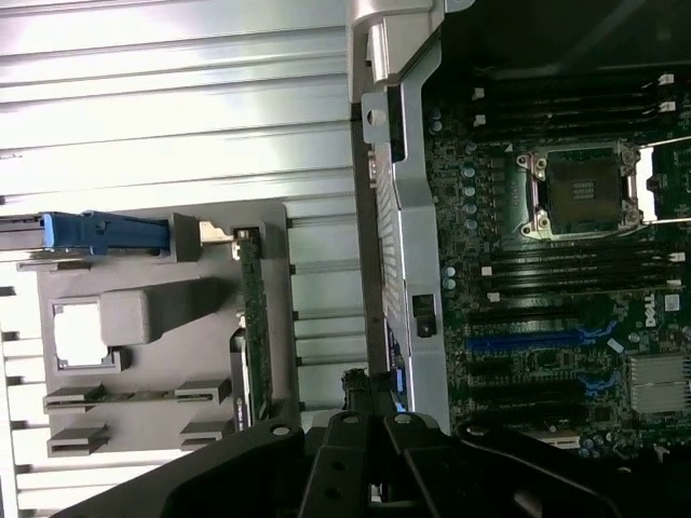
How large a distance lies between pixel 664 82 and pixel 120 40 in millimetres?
441

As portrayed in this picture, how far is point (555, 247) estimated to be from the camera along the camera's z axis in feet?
1.107

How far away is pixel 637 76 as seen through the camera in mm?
329

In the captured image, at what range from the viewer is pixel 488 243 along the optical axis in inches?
13.38

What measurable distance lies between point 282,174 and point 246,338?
148mm

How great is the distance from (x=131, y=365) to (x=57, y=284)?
0.308ft

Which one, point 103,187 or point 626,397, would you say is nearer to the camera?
point 626,397

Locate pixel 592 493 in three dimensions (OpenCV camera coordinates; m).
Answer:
(0.045, 0.042, 0.077)

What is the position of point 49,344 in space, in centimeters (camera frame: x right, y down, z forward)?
(-25.5, 6.9, 36.3)

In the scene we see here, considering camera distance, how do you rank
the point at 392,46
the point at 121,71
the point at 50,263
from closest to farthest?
the point at 392,46 → the point at 50,263 → the point at 121,71

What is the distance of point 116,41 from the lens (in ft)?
1.189

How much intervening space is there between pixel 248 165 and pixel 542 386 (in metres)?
0.304

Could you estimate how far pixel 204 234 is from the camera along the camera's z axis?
1.181 feet

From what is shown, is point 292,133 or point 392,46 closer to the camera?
point 392,46

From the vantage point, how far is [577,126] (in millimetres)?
334

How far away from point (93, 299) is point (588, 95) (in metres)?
0.433

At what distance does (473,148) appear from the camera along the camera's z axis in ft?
1.084

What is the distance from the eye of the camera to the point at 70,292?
14.27 inches

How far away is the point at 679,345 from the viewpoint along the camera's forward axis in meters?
0.340

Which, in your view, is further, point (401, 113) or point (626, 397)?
point (626, 397)

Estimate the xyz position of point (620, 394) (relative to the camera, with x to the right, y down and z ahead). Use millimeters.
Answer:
(224, 106, 342)

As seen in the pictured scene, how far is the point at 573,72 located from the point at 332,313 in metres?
0.274

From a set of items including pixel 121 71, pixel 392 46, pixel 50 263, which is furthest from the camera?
pixel 121 71
